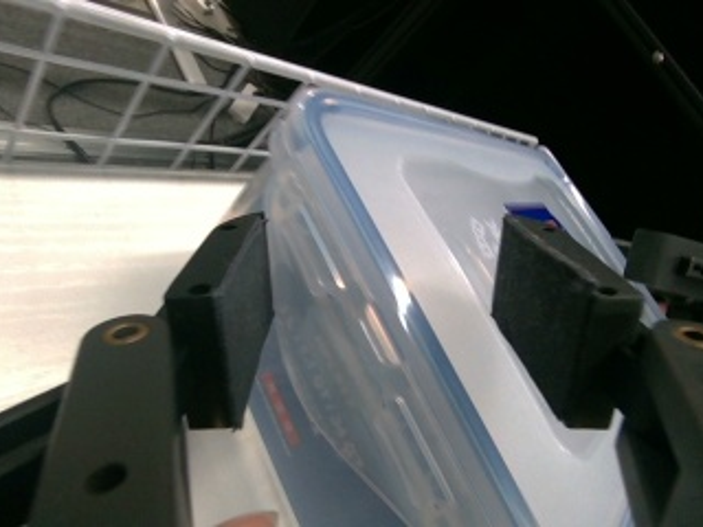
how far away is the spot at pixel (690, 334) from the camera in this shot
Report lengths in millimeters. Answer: Maybe 71 mm.
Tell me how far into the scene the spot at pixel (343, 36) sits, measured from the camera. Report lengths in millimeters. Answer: Maybe 1214 mm.
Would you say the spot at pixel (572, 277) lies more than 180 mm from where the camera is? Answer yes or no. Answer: No
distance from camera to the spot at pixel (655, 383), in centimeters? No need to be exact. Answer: I'd say 7 cm.
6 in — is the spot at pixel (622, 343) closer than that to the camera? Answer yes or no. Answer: Yes
